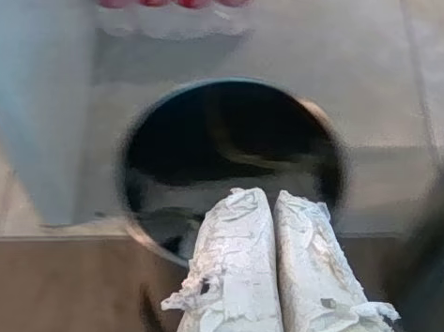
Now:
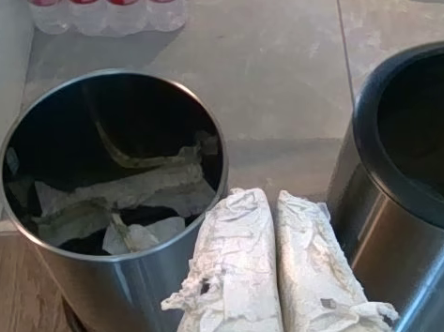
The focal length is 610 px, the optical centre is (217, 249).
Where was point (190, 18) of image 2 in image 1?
[255, 22]
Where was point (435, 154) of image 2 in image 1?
out of view
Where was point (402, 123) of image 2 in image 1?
out of view
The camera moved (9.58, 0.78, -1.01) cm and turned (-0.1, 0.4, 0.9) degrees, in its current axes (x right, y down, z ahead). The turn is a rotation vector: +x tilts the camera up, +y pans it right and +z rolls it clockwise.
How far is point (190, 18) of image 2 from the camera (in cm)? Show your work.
Match in image 1: (255, 22)
Lens distortion: small
With the camera's turn undone = (255, 22) rotated by (0.1, -0.4, -0.9) degrees = (247, 20)
Parallax in x = 247 - 190 = 57 px
Pixels from centre = 247 - 217 = 30 px
Depth = (focal length × move right - pixels from centre × move ahead) / parallax = (610 × 9.58 - 30 × (-1.01)) / 57 = (5843.8 - (-30.3)) / 57 = 5874.1 / 57 = 103.1 cm
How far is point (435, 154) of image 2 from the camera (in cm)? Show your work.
Match in image 1: out of view, so can't triangulate
Estimated depth ≈ 61.8 cm
